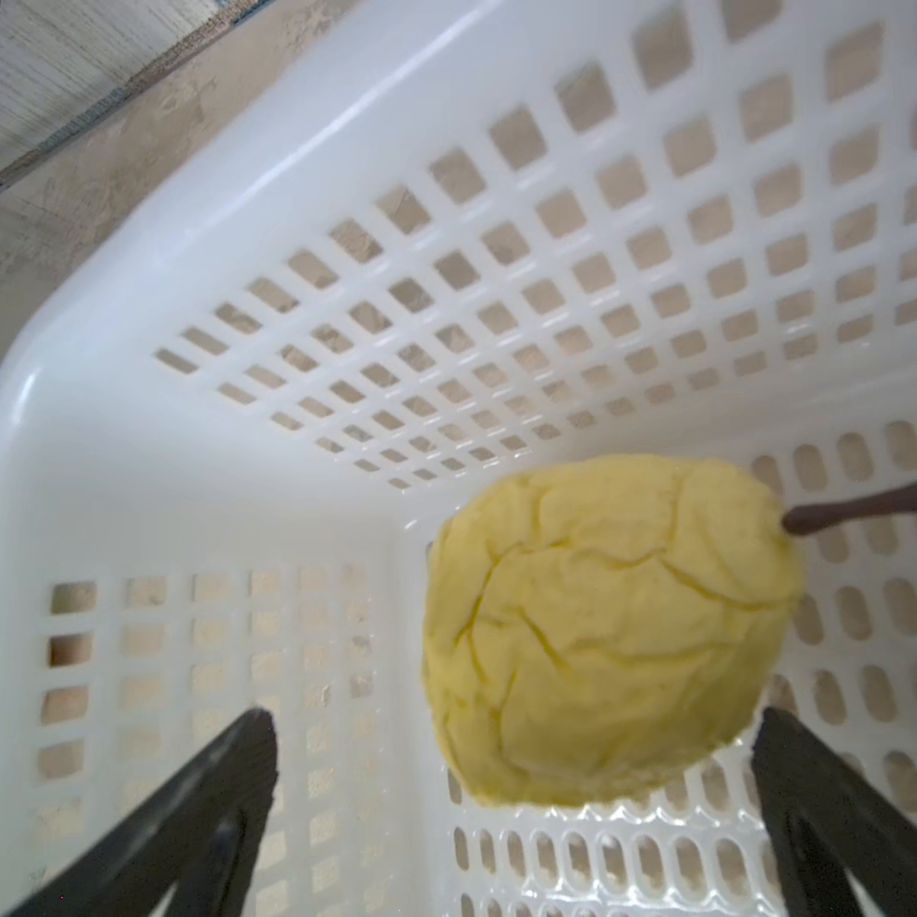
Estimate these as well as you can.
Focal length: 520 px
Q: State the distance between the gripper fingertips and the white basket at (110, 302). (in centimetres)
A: 11
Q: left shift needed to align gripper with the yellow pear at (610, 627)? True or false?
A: False.
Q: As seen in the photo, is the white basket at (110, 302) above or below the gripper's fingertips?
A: Above.
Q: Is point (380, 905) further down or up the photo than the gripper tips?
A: Down.
